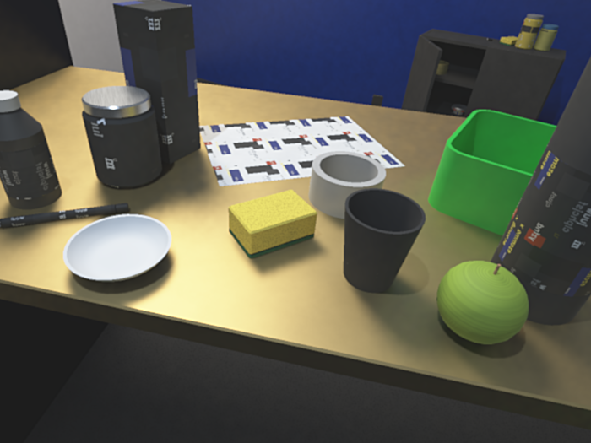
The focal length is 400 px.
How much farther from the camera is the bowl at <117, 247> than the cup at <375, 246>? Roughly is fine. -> about 6 cm
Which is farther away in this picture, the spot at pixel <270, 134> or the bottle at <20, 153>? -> the spot at pixel <270, 134>
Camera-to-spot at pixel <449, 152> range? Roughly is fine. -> about 50 cm
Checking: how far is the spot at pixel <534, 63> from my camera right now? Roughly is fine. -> about 176 cm
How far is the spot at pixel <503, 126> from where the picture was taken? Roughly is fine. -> about 62 cm
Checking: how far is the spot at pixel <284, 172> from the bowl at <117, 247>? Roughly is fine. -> about 26 cm
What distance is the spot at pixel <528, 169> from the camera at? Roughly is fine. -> about 63 cm
